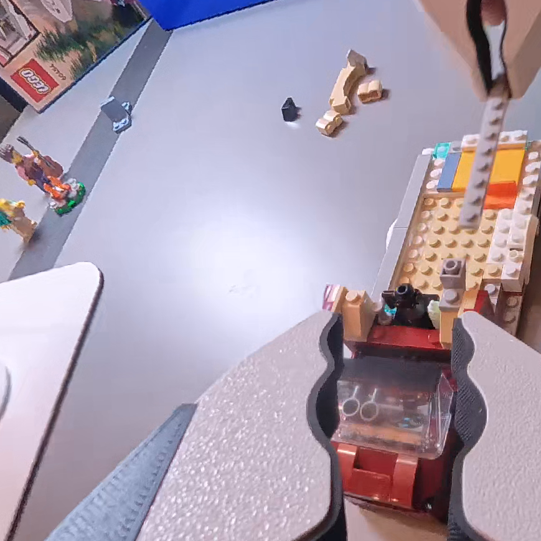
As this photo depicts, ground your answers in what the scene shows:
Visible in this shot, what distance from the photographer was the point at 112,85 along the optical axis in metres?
0.61

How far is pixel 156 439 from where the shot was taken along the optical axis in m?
0.09

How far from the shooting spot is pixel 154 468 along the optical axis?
8.3 centimetres

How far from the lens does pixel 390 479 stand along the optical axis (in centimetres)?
15.8

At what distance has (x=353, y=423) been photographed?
173mm

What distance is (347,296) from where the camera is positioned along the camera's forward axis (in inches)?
7.44

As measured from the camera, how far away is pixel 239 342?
0.29 m

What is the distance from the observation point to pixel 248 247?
0.34 metres
